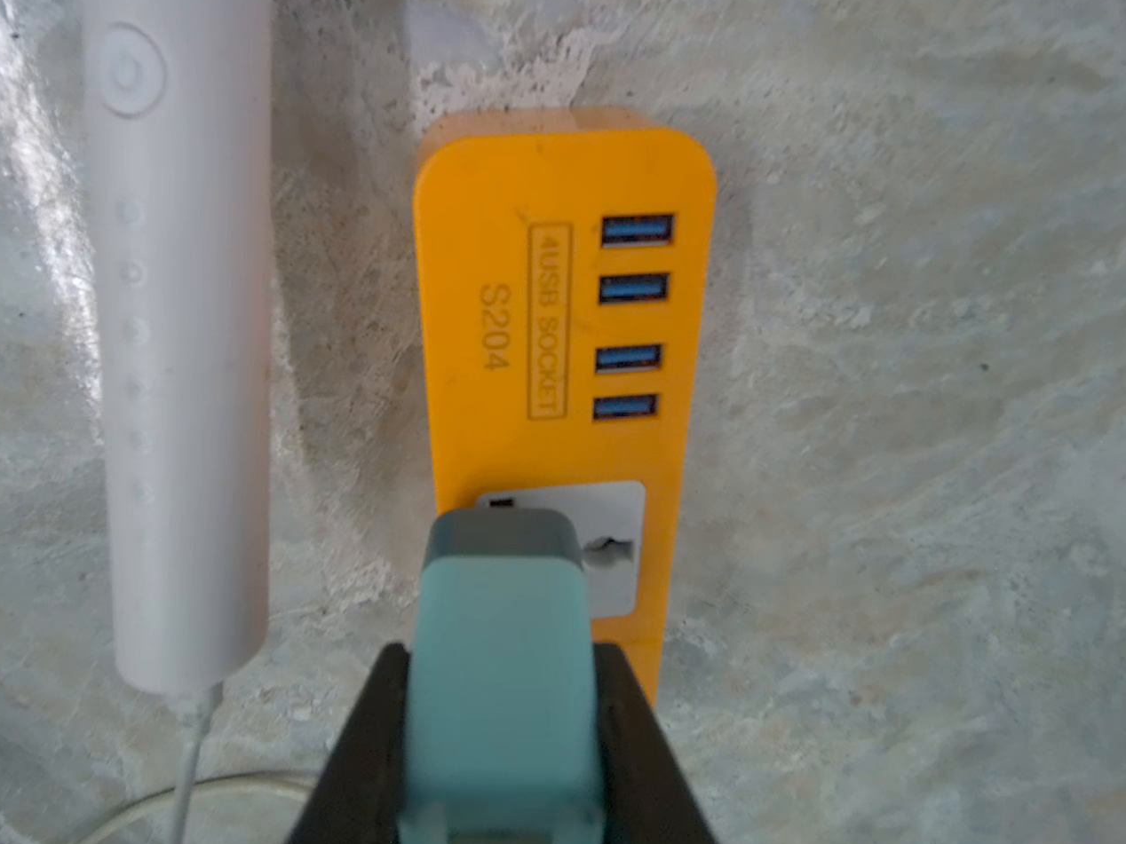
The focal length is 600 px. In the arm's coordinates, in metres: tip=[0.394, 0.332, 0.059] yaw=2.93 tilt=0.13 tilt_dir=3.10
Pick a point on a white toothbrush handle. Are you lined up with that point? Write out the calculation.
White toothbrush handle: pixel (177, 267)
Going straight down, the gripper lands at: (485, 465)
Gap right in the picture ≈ -0.044 m
Gap up in the picture ≈ 0.059 m
Picture right, in the arm's axes = (cos(yaw), sin(yaw)) = (cos(2.93), sin(2.93)) = (-0.978, 0.210)
Picture up, in the arm's axes = (-sin(yaw), cos(yaw)) = (-0.210, -0.978)
Move = gap right × picture right + gap up × picture up = -0.044 × (-0.978, 0.210) + 0.059 × (-0.210, -0.978) = (0.031, -0.067) m
Target = tip + move = (0.394, 0.332) + (0.031, -0.067) = (0.425, 0.265) m
Distance to move = √(0.031² + (-0.067)²) = 0.074 m
Lined up (within 0.02 m)? 0.074 ≥ 0.02, so no
